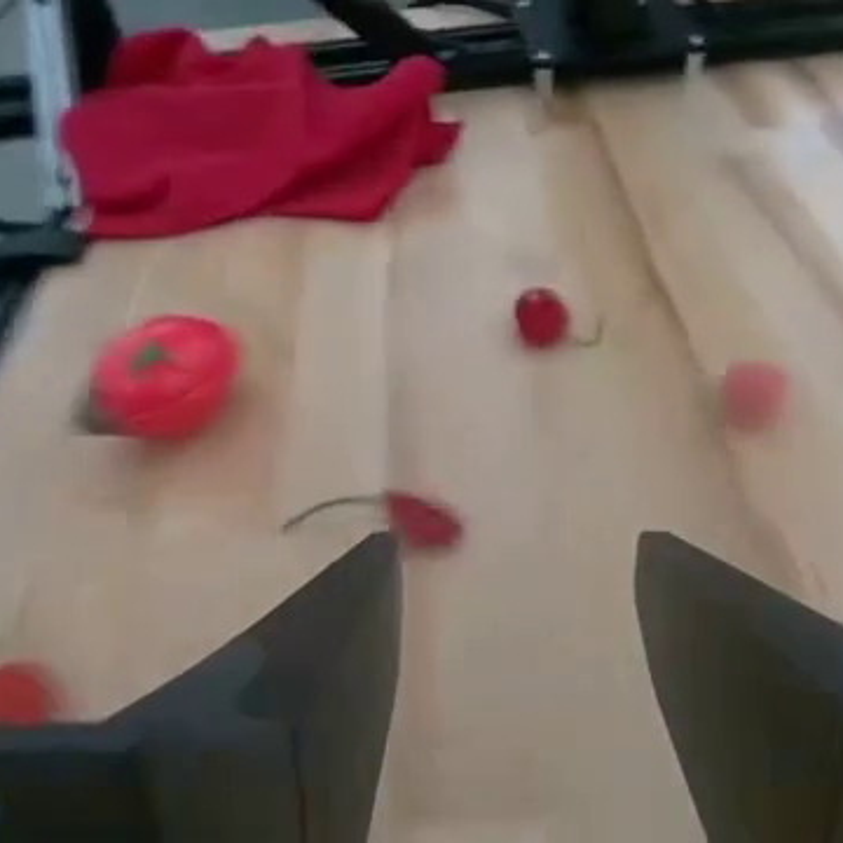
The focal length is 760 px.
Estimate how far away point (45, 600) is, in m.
0.277
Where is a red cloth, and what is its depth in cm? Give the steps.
Pixel: (256, 127)
Edge pixels: (61, 141), (433, 112)
Apparent size = sqrt((433 - 61)^2 + (141 - 112)^2) = 373 px
True size ≈ 22.8 cm
Depth = focal length * true size / apparent size = 760 * 22.8 / 373 = 46.5 cm
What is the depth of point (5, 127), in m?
0.550
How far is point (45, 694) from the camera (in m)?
0.243
